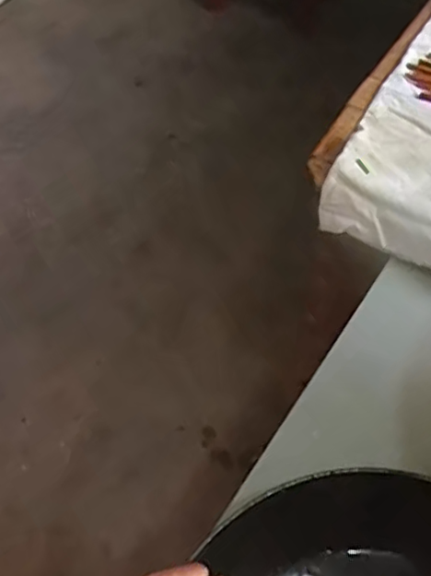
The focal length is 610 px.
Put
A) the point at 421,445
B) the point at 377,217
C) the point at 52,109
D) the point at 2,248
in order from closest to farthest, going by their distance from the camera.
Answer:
1. the point at 421,445
2. the point at 377,217
3. the point at 2,248
4. the point at 52,109

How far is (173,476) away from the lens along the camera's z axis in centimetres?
112.1

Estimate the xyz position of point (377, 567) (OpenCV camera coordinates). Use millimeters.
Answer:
(117, 198, 451)

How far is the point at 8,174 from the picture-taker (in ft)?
4.887

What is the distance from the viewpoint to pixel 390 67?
711 millimetres

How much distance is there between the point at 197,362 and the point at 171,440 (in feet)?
0.518

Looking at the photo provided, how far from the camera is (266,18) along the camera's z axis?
1859mm

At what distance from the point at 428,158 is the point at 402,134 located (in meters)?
0.045

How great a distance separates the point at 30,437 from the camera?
1154mm

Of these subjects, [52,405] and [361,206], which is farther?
[52,405]

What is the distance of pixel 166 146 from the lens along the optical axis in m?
1.559

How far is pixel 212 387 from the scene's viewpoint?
1.187 metres

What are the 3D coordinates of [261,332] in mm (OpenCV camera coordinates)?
(91, 85, 1214)

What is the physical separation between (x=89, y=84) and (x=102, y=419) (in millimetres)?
944

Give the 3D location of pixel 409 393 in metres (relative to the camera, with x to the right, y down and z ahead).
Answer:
(0.176, 0.094, 0.554)

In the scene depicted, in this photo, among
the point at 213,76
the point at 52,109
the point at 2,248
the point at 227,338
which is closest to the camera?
the point at 227,338

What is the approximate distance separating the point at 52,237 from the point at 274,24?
1013 millimetres

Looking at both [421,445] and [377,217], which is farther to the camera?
[377,217]

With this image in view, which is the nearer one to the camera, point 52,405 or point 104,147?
point 52,405

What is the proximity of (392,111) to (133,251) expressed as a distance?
82.0 centimetres

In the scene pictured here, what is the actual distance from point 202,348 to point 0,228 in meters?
0.575

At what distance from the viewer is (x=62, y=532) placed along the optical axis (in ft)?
3.574

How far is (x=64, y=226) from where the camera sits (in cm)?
143.1
